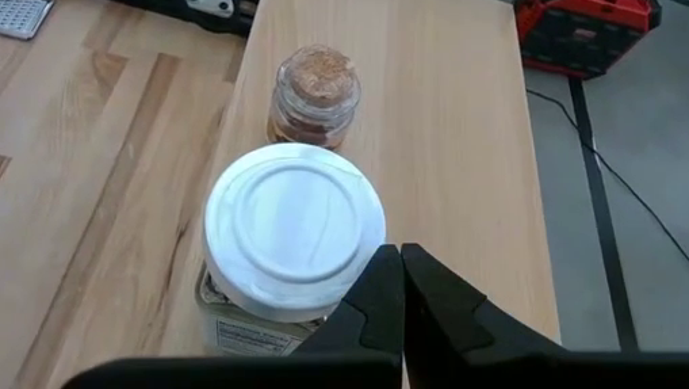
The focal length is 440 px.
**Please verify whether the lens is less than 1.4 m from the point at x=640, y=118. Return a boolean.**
false

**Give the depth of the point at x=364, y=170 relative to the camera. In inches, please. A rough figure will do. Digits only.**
10

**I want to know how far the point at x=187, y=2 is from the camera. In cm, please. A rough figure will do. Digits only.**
44

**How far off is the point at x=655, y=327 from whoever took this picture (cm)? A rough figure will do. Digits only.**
145

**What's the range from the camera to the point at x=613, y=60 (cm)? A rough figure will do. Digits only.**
185

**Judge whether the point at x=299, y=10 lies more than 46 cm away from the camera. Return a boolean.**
false

